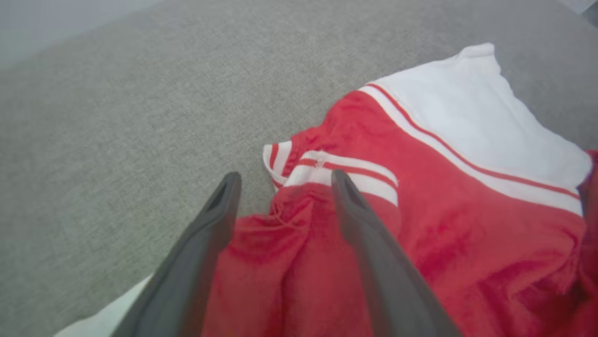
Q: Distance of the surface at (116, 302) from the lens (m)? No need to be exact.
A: 0.11
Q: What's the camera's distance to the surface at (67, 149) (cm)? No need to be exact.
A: 14
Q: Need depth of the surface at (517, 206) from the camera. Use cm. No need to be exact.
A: 13
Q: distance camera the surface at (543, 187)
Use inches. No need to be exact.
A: 5
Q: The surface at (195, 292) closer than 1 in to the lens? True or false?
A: False
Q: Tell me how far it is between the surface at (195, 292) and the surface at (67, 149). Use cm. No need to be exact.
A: 15
